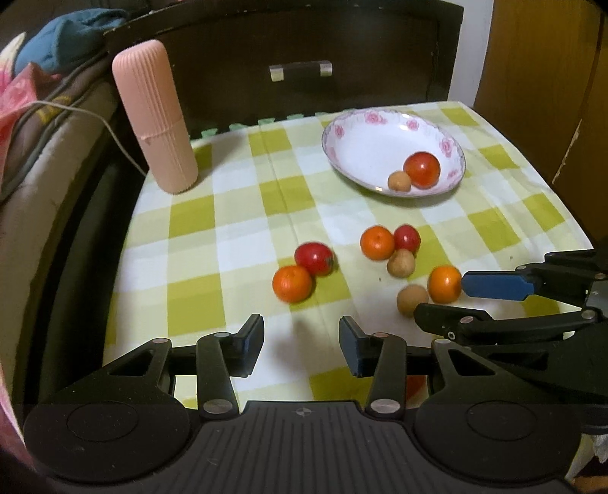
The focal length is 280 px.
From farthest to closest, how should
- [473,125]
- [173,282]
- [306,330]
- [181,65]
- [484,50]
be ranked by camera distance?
1. [484,50]
2. [473,125]
3. [181,65]
4. [173,282]
5. [306,330]

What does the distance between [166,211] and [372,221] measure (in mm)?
235

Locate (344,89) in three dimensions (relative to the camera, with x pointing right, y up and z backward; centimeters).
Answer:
(6.5, 26.1, -38.6)

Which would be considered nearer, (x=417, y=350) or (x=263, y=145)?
(x=417, y=350)

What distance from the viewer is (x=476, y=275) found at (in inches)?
6.72

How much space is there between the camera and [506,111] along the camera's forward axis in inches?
25.98

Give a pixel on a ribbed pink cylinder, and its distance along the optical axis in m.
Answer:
[155,115], 0.228 m

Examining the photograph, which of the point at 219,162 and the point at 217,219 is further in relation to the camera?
the point at 219,162

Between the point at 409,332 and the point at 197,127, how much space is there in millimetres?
407

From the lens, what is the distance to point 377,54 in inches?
13.40

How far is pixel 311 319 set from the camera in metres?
0.230

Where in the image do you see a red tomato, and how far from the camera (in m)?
[314,258], 0.236 m

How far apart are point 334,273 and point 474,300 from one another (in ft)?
0.453

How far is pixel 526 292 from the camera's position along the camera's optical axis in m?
0.134

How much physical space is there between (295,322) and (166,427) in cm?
18.2

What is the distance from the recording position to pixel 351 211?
296 millimetres

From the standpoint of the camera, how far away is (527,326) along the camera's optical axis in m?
0.090

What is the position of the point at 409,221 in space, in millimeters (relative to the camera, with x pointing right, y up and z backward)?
(114, 37, -286)

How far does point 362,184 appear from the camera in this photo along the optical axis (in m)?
0.275
